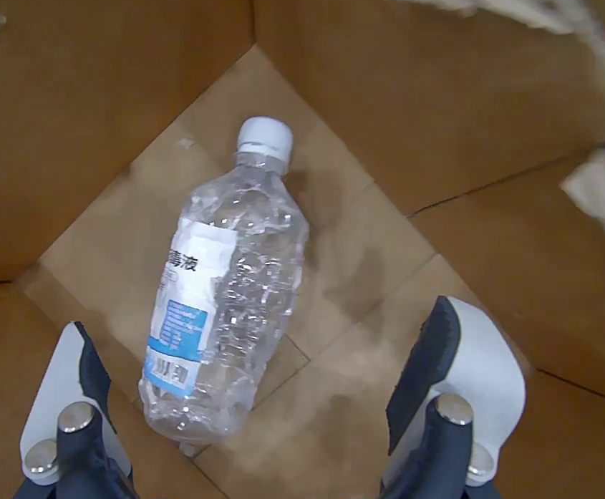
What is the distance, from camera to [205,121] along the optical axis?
0.231 meters

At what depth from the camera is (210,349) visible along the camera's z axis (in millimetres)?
178

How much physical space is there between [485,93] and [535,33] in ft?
0.084

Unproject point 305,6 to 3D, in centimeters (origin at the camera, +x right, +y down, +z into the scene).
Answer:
(0.1, -10.4, 15.7)

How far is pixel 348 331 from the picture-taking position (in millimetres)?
238

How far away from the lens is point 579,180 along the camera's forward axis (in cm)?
10.3

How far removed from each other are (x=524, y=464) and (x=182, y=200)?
258 mm

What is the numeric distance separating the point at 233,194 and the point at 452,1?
124 millimetres

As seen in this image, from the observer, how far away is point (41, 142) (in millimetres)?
149

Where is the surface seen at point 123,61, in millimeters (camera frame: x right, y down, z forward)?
(-81, -83, 154)

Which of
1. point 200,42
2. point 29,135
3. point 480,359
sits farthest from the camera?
point 200,42

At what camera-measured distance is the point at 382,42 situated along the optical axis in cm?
13.7

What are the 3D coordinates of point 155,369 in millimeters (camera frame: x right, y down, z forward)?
(-79, 65, 173)

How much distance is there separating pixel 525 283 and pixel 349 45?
0.139 m

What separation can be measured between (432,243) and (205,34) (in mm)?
182

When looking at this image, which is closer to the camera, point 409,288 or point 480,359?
point 480,359

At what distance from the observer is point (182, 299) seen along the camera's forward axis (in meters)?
0.175

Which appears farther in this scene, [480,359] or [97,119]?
[97,119]

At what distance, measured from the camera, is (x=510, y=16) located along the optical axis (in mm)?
92

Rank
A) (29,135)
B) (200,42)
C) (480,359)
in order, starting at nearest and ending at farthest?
(480,359) → (29,135) → (200,42)

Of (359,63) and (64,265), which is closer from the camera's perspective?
(359,63)

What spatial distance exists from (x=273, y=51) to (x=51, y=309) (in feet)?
0.729

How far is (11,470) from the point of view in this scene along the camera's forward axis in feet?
0.404
